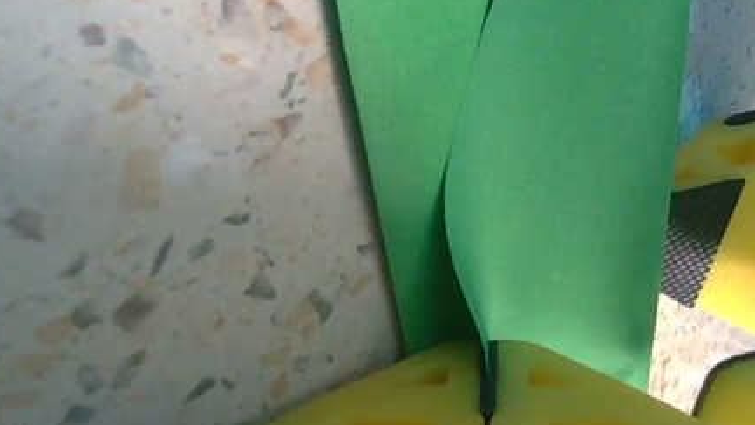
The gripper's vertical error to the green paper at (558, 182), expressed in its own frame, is 2.0 centimeters up.
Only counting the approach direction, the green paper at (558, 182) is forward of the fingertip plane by 1.9 centimeters.
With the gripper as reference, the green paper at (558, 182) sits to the right.
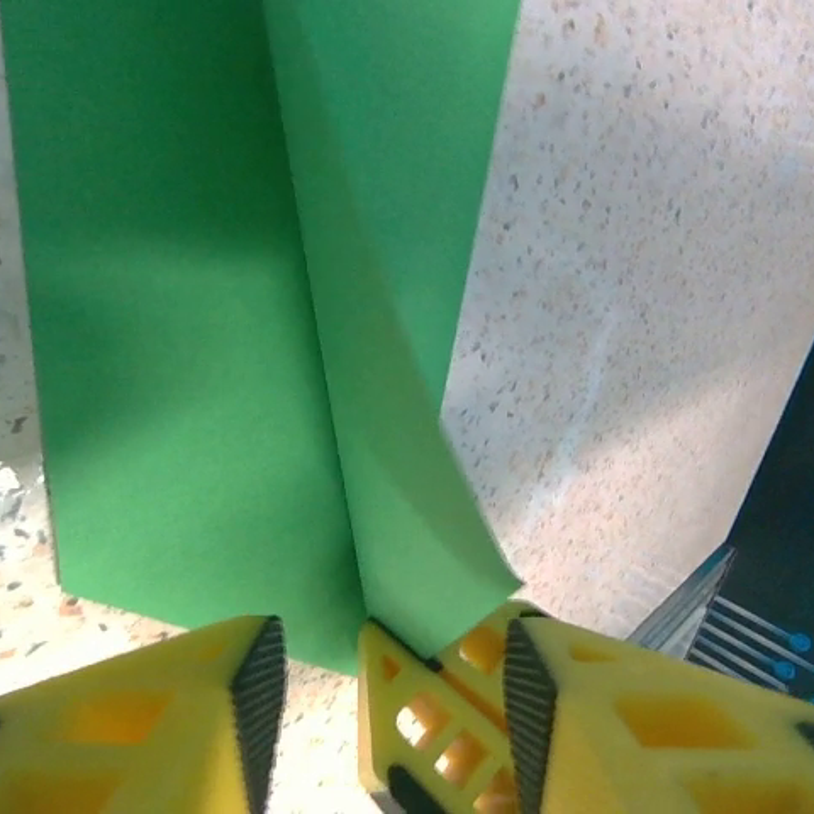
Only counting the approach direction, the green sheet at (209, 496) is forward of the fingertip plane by 3.9 centimeters.
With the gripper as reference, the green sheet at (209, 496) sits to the left.
